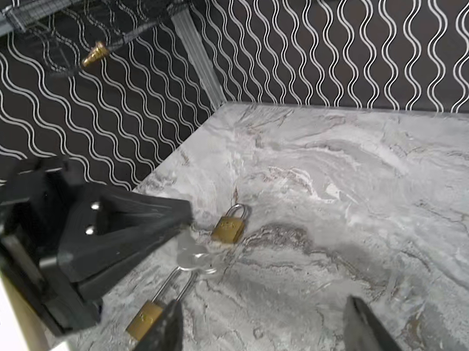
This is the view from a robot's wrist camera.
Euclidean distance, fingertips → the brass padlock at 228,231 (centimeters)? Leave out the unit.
40.7
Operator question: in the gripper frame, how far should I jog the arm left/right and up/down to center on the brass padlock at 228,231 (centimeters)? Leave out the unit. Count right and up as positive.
[-5.6, -24.8]
